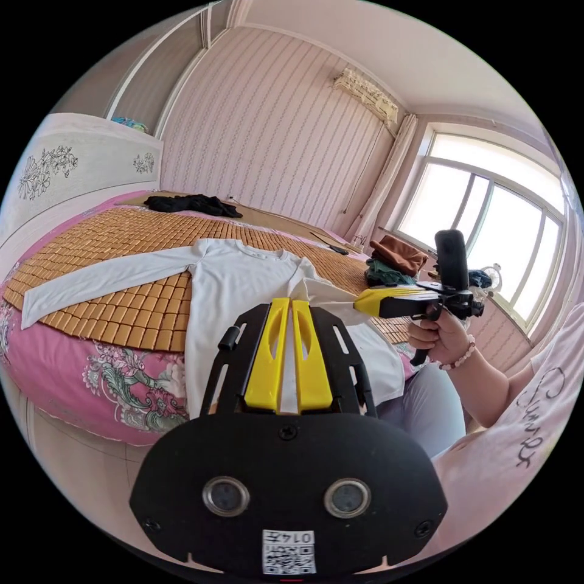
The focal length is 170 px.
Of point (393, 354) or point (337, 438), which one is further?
point (393, 354)

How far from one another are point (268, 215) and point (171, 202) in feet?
3.38

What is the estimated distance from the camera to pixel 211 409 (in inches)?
2.25

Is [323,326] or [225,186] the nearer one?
[323,326]

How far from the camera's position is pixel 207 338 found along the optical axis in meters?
0.25

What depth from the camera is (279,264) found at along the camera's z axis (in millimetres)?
607

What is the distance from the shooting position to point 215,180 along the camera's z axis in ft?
4.92

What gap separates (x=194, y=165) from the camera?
130.5 cm

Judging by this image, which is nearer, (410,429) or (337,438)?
(337,438)

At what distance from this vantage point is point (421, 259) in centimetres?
72.4

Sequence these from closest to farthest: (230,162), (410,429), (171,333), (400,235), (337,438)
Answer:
(337,438) < (171,333) < (410,429) < (230,162) < (400,235)

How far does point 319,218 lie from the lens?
7.088ft

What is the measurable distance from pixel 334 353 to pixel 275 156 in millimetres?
2193

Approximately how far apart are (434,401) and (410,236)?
2.41 metres

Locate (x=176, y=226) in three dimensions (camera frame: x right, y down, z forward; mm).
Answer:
(-514, -309, 603)

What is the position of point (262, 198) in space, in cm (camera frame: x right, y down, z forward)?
(-38.1, -116.9, 179.3)

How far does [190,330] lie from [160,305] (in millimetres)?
97

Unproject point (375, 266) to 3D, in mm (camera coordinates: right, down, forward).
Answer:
(405, -159, 796)

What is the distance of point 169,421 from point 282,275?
467 millimetres

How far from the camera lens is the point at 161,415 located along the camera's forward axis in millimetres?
149

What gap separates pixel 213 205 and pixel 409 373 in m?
1.33

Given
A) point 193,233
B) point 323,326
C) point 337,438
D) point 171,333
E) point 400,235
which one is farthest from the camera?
point 400,235

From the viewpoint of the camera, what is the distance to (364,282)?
33.36 inches
